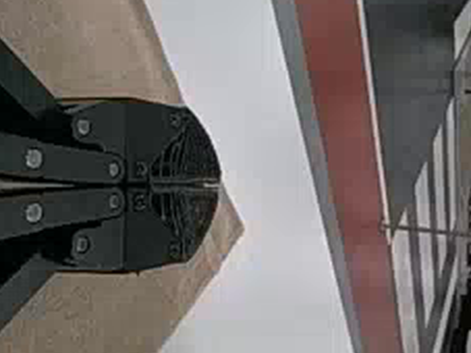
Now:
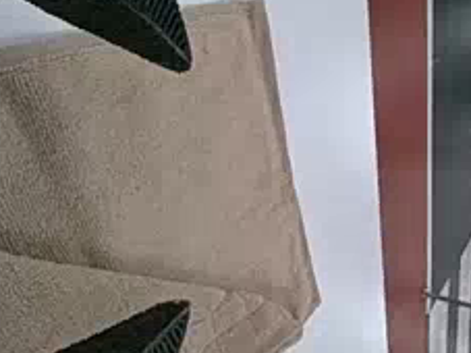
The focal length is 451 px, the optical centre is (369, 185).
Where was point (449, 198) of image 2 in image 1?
[396, 129]
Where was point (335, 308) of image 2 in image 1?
[264, 236]
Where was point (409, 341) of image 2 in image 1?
[374, 273]
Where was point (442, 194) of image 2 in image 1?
[389, 125]
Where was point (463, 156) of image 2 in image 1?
[405, 85]
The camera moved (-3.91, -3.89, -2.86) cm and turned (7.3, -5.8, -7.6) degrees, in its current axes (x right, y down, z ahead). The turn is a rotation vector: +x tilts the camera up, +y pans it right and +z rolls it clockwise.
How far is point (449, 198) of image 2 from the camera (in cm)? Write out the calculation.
In image 1: (396, 129)
Lens distortion: small
Corrected for the turn = (396, 129) rotated by (-7.3, 5.8, 7.6) degrees = (445, 193)
Shift in y = 193 - 198 = -5 px, too small to triangulate
Depth by eye: about 398.1 cm
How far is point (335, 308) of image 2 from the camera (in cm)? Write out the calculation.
In image 1: (264, 236)
Lens distortion: small
Corrected for the turn = (264, 236) rotated by (-7.3, 5.8, 7.6) degrees = (300, 282)
Shift in x = 300 - 335 = -35 px
Pixels from centre = 300 - 369 = -69 px
Depth = (focal length * move right - pixels from centre * move ahead) / shift = (451 * (-3.91) - (-69) * (-2.86)) / (-35) = (-1763.41 - 197.34) / (-35) = -1960.75 / (-35) = 56.0 cm
